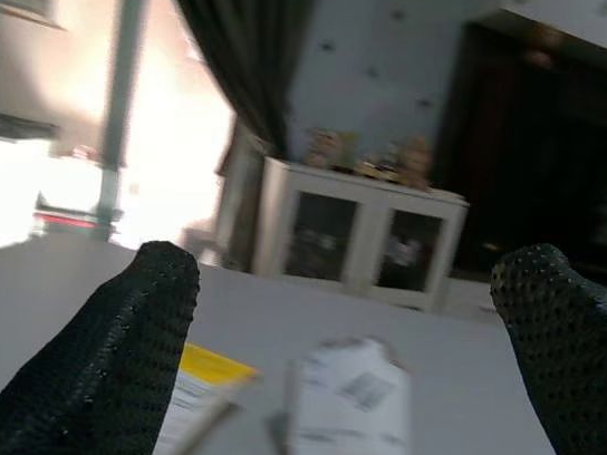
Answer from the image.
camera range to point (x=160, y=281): 7.9 centimetres
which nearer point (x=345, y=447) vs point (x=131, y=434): Point (x=131, y=434)
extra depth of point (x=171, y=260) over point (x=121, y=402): 2.2 centimetres
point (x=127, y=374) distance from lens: 6.7 centimetres
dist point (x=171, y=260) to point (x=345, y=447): 28.2 centimetres
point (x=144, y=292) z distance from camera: 7.4 centimetres
